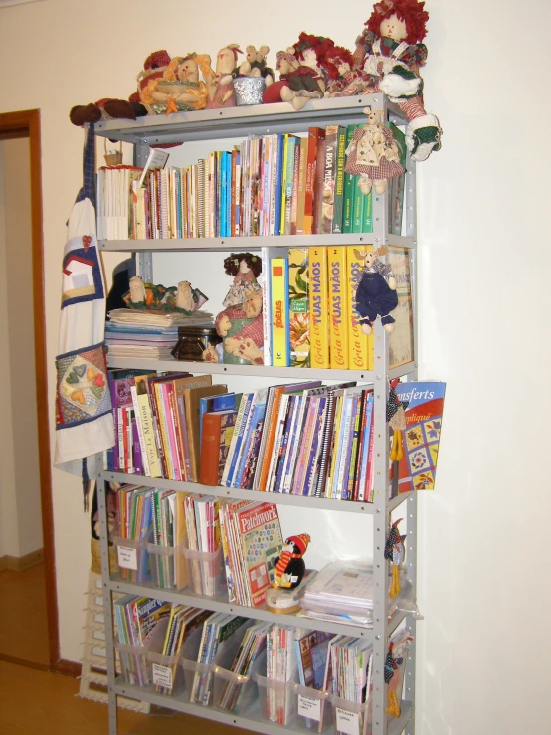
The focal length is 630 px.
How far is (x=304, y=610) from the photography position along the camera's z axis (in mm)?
1676

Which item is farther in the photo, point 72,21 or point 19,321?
point 19,321

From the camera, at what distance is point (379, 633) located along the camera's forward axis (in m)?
1.55

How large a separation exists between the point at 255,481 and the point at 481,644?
83 cm

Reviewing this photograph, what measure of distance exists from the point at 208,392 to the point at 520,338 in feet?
2.94

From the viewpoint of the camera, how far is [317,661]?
1727 millimetres

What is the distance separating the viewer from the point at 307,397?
165 cm

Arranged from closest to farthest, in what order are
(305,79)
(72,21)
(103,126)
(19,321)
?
1. (305,79)
2. (103,126)
3. (72,21)
4. (19,321)

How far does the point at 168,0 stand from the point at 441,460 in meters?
1.71

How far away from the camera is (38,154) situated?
7.74 feet

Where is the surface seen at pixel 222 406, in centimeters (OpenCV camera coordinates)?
(-15, 11, 179)

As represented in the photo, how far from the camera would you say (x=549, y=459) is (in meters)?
1.73

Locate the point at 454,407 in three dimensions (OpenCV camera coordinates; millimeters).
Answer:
(512, 114, 1815)

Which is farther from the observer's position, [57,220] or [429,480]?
[57,220]

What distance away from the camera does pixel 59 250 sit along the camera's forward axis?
2.38m

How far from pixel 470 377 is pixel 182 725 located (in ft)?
5.01

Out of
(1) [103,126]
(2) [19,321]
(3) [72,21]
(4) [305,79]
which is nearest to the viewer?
(4) [305,79]

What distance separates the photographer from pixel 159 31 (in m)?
2.10

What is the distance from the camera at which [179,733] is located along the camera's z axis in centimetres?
212

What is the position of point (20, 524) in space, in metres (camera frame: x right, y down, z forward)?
(-1.38, 0.85, 3.43)

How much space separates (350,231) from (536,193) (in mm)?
533

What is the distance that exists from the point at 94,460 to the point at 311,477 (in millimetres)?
698

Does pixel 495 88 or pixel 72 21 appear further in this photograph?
pixel 72 21
